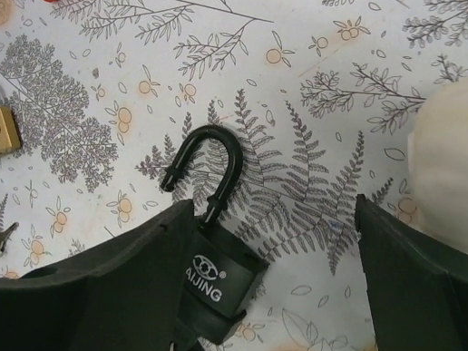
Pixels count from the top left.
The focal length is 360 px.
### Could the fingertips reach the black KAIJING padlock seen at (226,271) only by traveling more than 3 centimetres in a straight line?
Yes.

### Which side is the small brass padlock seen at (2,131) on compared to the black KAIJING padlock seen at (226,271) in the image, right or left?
left

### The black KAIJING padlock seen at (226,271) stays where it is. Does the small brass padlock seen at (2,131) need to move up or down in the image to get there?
down

